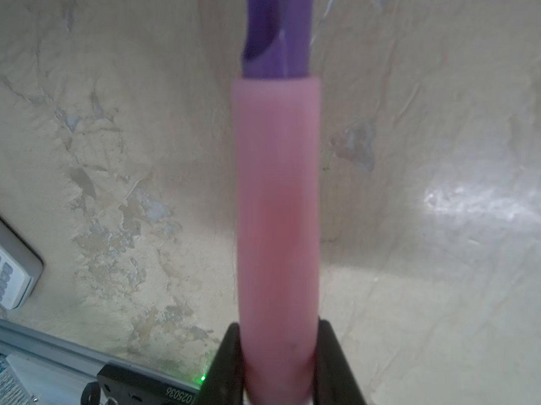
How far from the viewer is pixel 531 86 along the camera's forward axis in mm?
71

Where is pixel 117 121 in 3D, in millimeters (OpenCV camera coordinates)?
(-75, -37, 128)

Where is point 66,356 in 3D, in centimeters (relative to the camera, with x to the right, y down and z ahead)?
(-21.6, 15.3, 28.7)

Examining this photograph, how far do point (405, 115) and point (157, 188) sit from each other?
4.68 inches

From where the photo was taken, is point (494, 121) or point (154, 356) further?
point (154, 356)

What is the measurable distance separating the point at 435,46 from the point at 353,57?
0.023m

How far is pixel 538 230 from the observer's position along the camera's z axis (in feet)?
0.280

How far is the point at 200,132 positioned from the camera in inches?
4.48

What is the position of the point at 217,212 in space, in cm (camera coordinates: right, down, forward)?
(-2.6, 0.4, 13.0)

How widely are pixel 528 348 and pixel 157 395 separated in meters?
0.254

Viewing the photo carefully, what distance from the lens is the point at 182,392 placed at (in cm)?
22.5

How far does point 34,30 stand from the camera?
12.3cm

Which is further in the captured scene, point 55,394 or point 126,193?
point 55,394

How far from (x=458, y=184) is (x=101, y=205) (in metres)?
0.183

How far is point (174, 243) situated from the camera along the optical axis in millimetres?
151

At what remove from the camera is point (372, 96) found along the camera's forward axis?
85 millimetres

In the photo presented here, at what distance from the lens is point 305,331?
0.070 meters

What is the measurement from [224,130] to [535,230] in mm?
119

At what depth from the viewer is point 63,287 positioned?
0.224 m

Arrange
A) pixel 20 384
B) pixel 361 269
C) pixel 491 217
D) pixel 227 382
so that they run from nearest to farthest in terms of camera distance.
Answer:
1. pixel 227 382
2. pixel 491 217
3. pixel 361 269
4. pixel 20 384

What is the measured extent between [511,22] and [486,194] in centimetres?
4.8

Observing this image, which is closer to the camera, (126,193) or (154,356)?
(126,193)

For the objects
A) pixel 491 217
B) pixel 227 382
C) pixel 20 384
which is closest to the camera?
pixel 227 382
